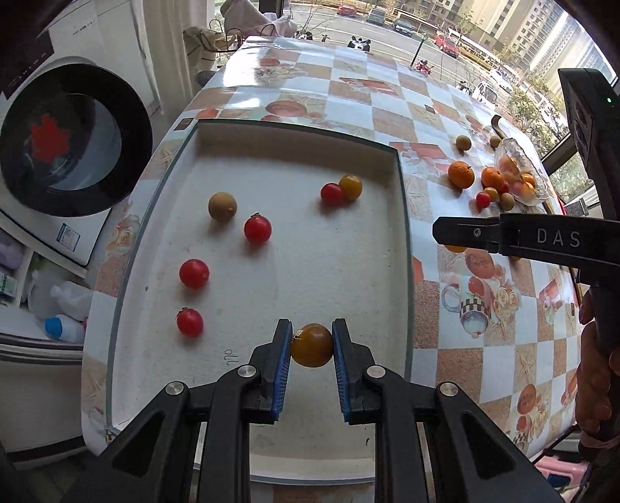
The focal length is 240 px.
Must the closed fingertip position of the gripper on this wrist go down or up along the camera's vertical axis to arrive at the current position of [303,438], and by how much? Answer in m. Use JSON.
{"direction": "down", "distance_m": 0.095}

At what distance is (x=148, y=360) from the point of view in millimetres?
146

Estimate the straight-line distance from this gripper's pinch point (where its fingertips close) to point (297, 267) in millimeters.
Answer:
66

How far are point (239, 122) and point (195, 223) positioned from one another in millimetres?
109

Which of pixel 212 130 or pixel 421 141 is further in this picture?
pixel 421 141

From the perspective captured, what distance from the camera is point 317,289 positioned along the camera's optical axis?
0.603ft

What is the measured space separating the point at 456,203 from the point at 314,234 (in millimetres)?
187

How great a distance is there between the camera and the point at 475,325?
0.20 m

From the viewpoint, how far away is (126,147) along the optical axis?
0.39m

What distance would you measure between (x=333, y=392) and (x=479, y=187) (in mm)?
323

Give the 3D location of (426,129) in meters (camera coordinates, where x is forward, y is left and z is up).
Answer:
(0.291, -0.172, 0.204)

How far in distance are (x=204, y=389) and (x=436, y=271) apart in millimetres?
217

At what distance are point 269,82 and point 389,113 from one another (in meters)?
0.19

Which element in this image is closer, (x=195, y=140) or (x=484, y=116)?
(x=195, y=140)

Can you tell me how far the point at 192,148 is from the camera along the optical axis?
19.7cm

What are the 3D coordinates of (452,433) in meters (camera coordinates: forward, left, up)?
(0.044, -0.038, -0.045)

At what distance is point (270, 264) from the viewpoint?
18.5 cm

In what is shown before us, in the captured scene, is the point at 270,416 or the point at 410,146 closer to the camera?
the point at 270,416

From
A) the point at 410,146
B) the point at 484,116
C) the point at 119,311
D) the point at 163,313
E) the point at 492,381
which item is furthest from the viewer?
the point at 484,116

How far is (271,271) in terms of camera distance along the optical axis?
0.18 m

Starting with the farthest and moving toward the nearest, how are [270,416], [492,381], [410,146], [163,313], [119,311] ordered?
[410,146]
[492,381]
[163,313]
[119,311]
[270,416]

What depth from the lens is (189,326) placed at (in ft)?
0.48

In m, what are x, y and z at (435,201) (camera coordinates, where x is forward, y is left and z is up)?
(0.241, -0.141, 0.073)

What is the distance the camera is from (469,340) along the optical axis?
0.633 ft

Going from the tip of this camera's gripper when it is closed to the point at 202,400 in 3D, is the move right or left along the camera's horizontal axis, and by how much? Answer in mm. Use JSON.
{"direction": "left", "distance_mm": 36}

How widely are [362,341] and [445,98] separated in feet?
1.66

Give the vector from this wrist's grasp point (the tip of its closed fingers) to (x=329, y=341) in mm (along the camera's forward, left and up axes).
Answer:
(-20, -8, -2)
